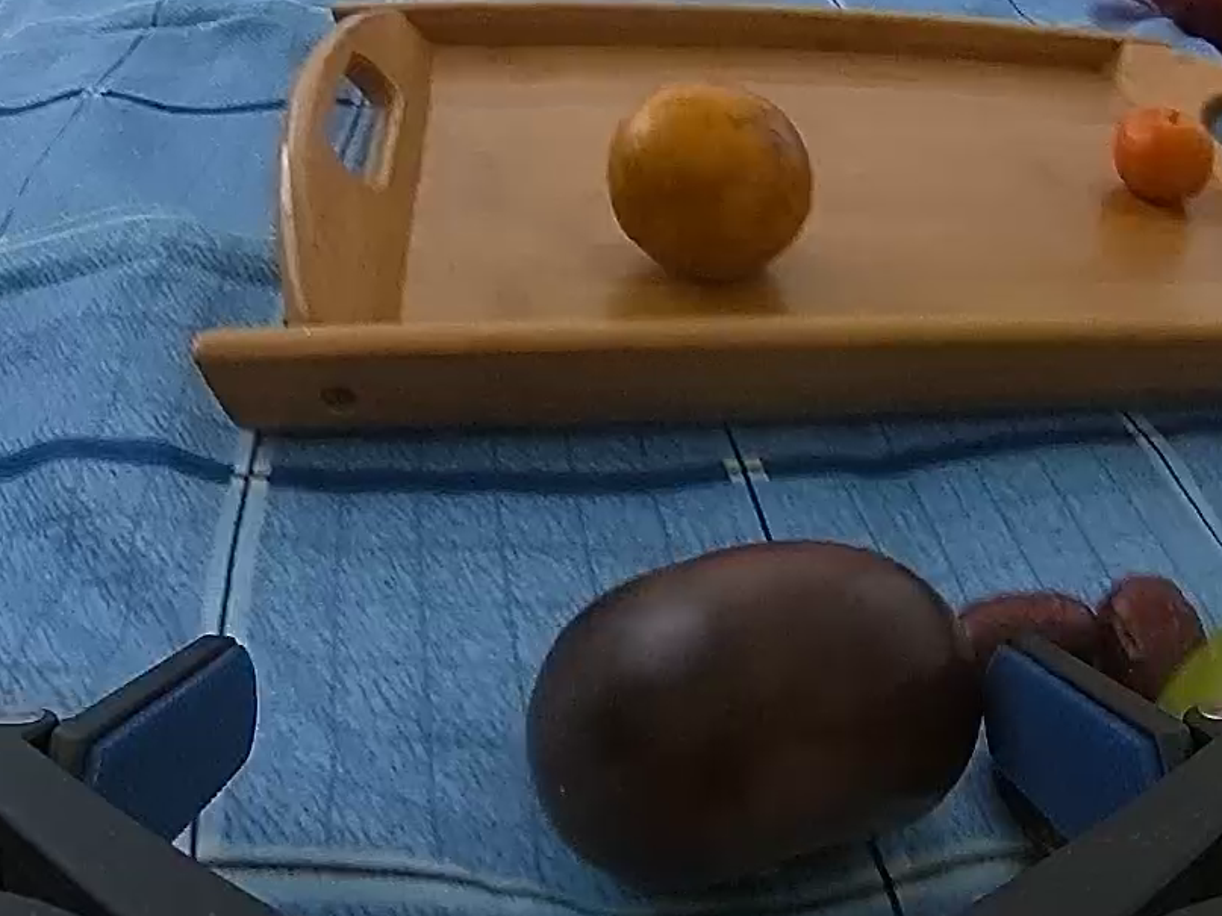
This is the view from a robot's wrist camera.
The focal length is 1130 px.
To reach the dark brown fruit at 756,716, which vertical direction in the picture must the small tangerine travel?
Down
does moving the wooden tray at 936,362 to the dark brown fruit at 756,716 mean bringing it closer to the camera or farther from the camera?
Closer
To get to the small tangerine in this view, which way must the wooden tray at 936,362 slide, left or right?
Right
